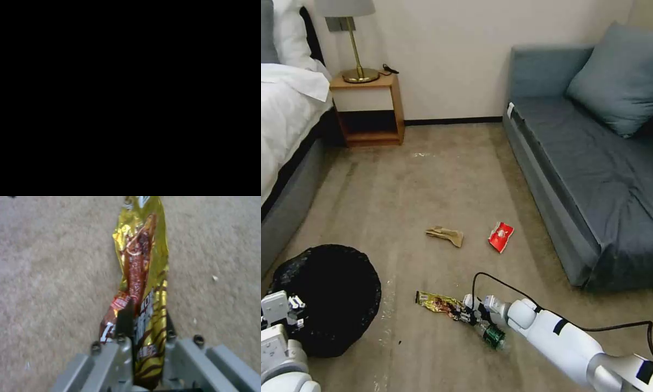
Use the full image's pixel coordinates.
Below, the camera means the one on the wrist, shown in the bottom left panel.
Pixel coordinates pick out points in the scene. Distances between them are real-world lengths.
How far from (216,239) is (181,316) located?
0.347 ft

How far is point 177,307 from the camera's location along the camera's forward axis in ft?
0.442

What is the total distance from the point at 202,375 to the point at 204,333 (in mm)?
75

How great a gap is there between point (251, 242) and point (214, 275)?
80 millimetres

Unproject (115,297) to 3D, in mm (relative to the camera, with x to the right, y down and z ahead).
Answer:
(-15, 3, 127)

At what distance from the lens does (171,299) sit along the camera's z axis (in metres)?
0.138

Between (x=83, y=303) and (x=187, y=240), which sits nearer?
(x=83, y=303)

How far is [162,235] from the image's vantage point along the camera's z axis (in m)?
0.121

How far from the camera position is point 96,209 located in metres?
0.187

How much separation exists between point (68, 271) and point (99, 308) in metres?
0.049

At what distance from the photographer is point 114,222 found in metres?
0.177

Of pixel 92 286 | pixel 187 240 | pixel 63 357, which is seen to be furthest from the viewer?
pixel 187 240

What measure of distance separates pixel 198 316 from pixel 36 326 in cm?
15.2

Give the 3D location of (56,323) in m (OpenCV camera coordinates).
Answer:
(-0.067, 0.021, 0.121)

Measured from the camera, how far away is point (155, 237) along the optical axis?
4.97 inches

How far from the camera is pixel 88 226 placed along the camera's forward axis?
0.172 meters

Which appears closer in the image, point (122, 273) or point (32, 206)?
point (122, 273)

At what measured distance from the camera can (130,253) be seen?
14.0cm

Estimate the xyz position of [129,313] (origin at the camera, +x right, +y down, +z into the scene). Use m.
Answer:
(-0.001, 0.012, 0.109)

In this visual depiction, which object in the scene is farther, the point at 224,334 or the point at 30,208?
the point at 30,208

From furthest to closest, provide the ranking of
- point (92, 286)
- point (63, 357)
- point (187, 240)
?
point (187, 240) → point (92, 286) → point (63, 357)

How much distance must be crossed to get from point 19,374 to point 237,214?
0.301m

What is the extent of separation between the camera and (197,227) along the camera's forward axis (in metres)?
0.184
